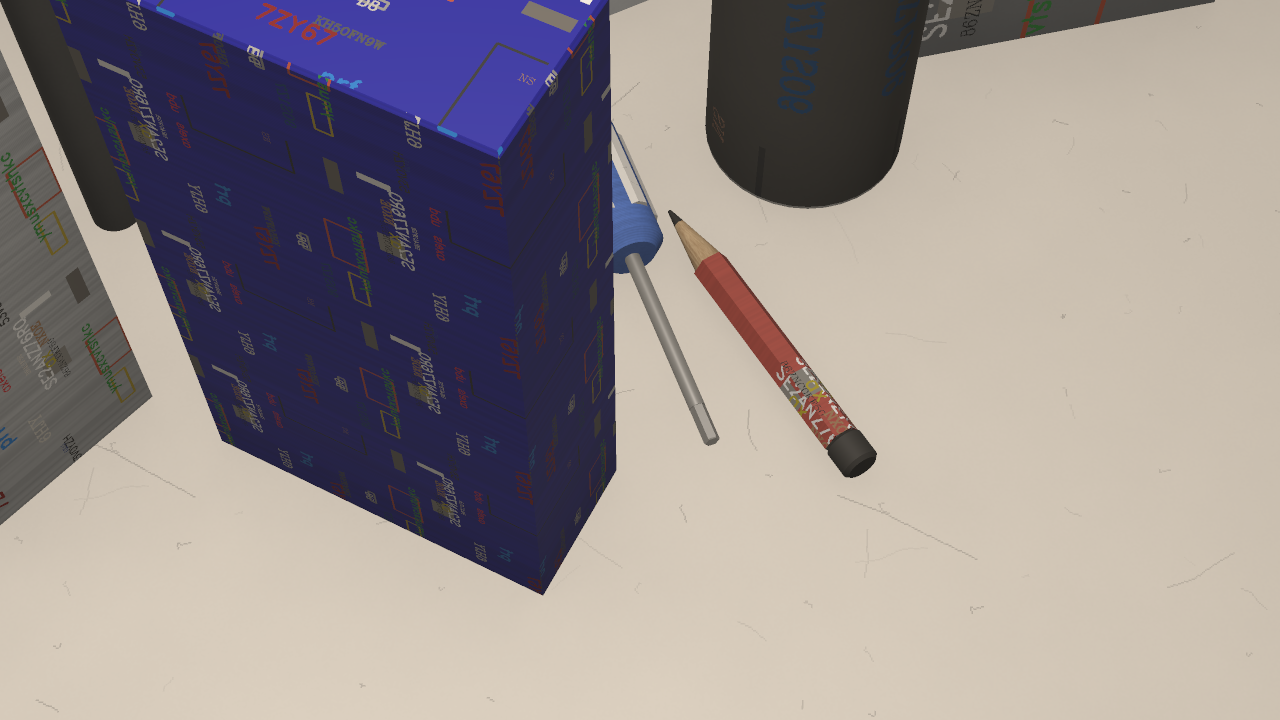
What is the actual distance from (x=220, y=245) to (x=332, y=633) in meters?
0.110

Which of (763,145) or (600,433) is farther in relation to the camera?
(763,145)

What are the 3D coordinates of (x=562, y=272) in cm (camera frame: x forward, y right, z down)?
(36.0, -1.5, -1.6)

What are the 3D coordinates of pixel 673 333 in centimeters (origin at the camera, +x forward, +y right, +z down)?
(47.7, 0.8, -0.7)

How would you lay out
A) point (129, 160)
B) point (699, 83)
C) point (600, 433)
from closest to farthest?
1. point (129, 160)
2. point (600, 433)
3. point (699, 83)

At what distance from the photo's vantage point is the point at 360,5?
0.318m

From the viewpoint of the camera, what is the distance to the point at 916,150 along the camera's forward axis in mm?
520

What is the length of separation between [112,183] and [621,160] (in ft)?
0.427

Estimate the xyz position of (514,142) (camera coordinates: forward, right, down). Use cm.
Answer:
(30.7, -2.0, -3.5)

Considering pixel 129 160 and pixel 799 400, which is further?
pixel 799 400

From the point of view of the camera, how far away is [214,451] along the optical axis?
0.472 metres

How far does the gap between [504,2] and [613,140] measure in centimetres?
17.9

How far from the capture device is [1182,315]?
1.618ft

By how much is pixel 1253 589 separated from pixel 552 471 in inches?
6.79

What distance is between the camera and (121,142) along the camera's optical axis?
364 mm

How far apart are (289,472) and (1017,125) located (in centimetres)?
21.8

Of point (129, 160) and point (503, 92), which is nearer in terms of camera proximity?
point (503, 92)

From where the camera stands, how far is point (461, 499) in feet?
1.403

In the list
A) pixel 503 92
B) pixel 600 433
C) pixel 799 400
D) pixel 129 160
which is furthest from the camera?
pixel 799 400

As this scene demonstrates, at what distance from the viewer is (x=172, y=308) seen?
41.9cm

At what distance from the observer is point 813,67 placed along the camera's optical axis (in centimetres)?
45.5

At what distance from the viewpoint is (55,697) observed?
1.443 feet

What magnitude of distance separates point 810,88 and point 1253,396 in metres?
0.137
